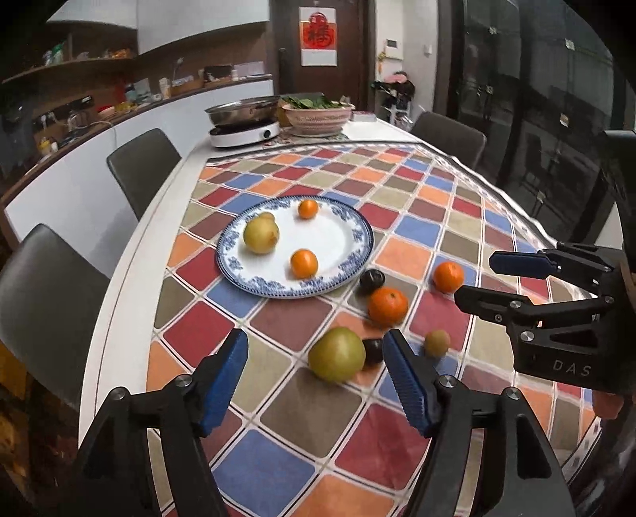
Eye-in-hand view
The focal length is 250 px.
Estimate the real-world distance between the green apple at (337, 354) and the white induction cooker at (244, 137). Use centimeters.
70.9 centimeters
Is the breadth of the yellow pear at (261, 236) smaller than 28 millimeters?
no
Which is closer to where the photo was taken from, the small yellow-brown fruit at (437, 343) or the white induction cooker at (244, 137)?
the small yellow-brown fruit
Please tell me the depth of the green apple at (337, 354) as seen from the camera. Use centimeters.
18.0 centimeters
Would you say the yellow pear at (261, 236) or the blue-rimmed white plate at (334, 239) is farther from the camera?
the blue-rimmed white plate
